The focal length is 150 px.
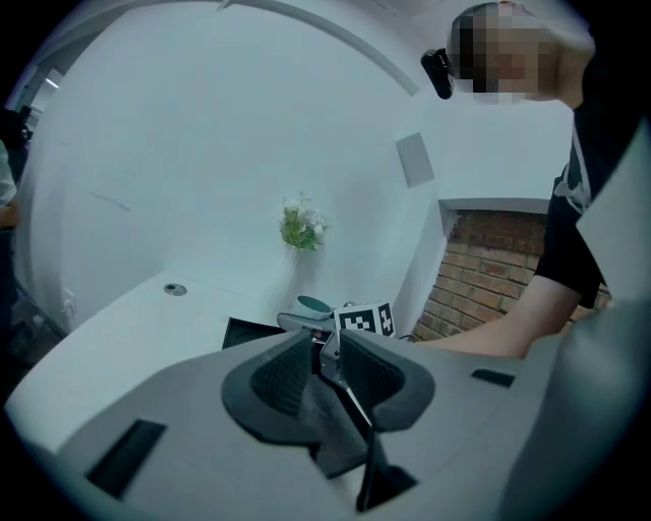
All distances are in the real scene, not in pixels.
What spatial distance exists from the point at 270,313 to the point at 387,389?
38.6cm

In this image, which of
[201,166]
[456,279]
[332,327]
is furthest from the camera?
[456,279]

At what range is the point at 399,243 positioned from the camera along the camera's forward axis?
2.080 ft

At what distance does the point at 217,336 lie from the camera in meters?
0.271

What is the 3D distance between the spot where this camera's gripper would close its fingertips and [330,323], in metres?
0.163

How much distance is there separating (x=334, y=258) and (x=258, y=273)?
0.285 metres

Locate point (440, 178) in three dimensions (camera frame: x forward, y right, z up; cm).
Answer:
(55.5, 52.6, 36.7)

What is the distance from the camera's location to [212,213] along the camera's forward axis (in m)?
0.409

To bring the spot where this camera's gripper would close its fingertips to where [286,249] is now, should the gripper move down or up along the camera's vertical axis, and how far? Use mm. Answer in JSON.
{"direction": "up", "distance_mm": 77}

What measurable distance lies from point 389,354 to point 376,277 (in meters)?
0.644

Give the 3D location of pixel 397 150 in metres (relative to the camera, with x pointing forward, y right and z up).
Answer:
(0.620, 0.352, 0.535)

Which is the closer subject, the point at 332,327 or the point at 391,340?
the point at 391,340

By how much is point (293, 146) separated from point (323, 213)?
26.6cm

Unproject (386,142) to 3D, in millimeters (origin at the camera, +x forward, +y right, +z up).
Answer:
(591, 284, 544)

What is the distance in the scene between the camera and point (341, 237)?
1.948 ft

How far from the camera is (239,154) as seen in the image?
401mm

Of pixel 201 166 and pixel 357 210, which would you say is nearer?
pixel 201 166

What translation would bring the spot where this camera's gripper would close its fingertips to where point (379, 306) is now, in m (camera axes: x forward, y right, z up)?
(0.106, 0.073, -0.018)

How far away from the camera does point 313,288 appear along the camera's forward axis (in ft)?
1.941

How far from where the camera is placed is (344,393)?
8.98 inches

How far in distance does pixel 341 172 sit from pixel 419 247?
43.4 centimetres

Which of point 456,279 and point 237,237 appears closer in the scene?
point 237,237

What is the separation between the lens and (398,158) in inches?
24.83

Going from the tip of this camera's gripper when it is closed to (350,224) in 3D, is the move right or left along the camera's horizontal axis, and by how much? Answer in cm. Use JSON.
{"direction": "right", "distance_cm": 9.2}

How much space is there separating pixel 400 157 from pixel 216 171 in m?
0.788

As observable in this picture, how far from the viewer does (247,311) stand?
0.412 m

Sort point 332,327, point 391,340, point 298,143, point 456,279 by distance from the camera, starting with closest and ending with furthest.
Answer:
point 391,340
point 332,327
point 298,143
point 456,279
